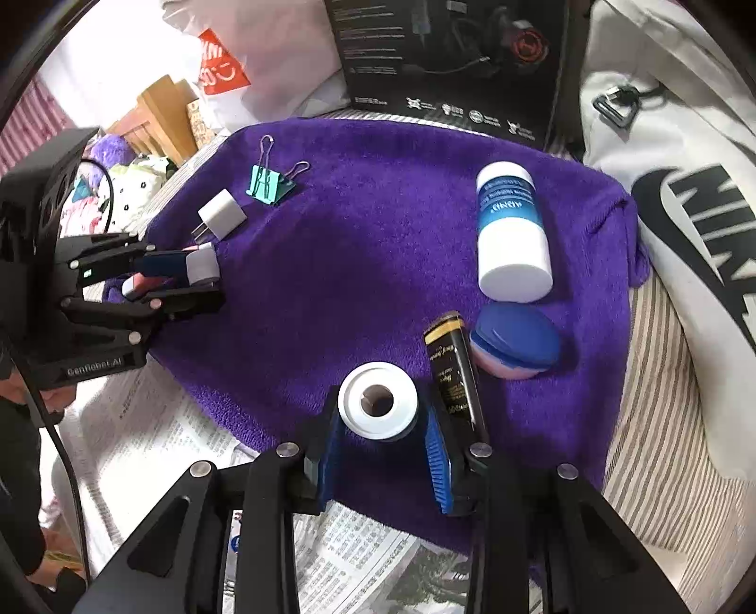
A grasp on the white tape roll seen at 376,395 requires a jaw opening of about 1 inch.
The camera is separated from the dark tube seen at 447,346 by 5 inches.
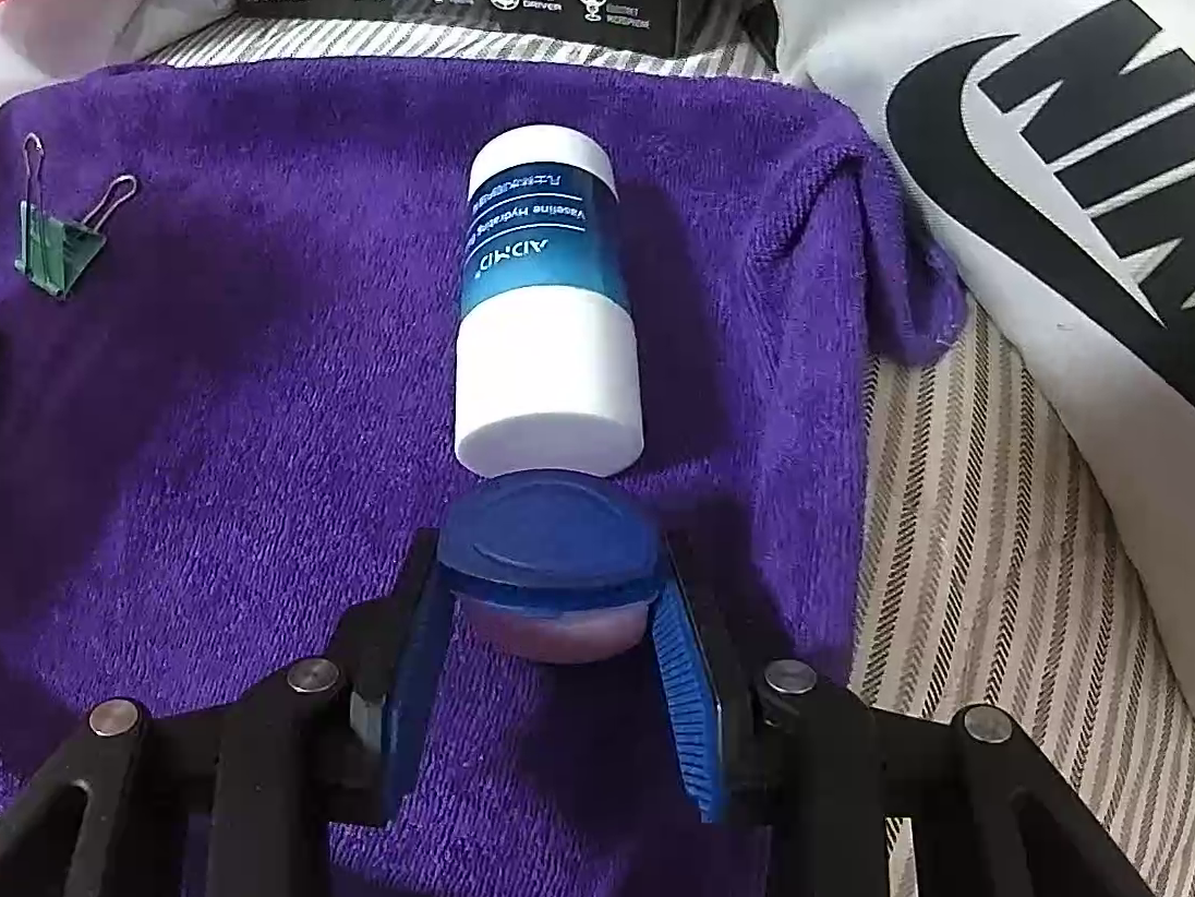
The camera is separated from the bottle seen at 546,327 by 5 inches.
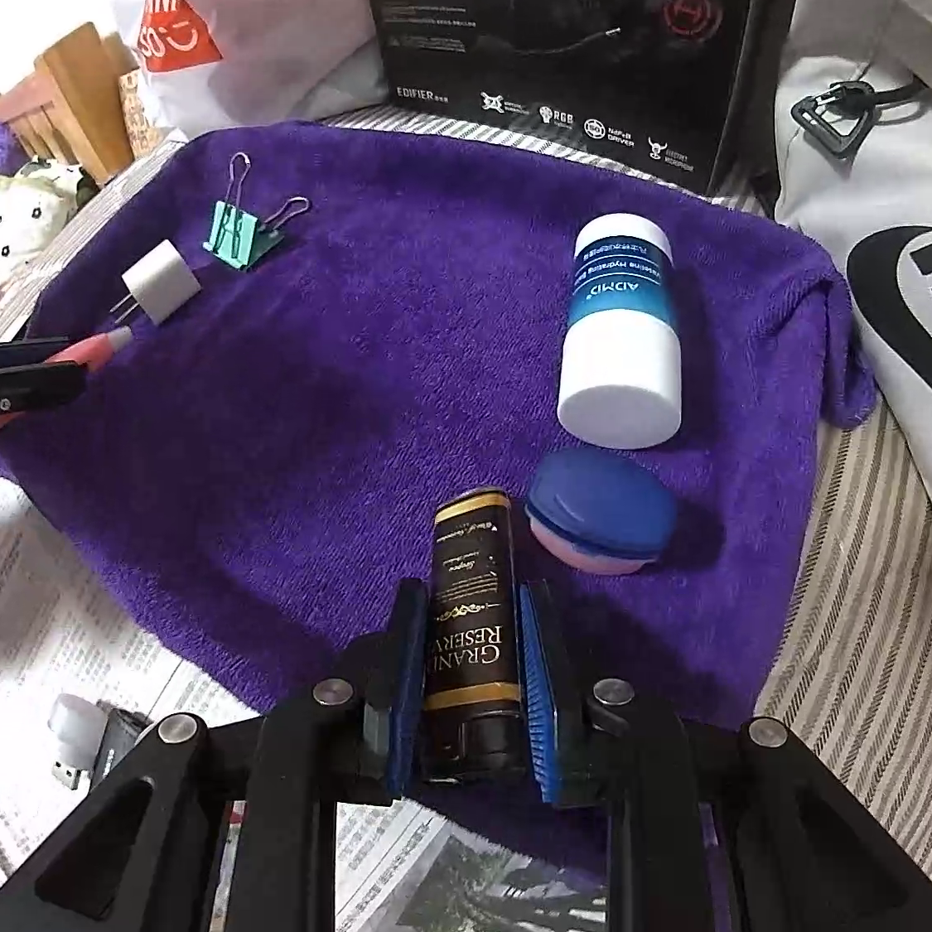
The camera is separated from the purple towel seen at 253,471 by 6 inches.
